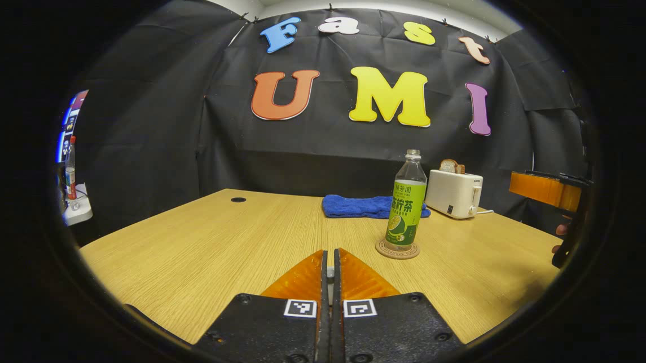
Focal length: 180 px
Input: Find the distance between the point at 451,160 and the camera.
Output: 49.5 centimeters.
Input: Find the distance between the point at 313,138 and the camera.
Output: 66.4 centimeters.
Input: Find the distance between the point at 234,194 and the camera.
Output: 61.6 centimeters.
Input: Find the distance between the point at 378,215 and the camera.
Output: 47.2 centimeters.
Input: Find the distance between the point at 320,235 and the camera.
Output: 35.2 centimeters.
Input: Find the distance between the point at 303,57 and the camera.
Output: 66.1 centimeters.
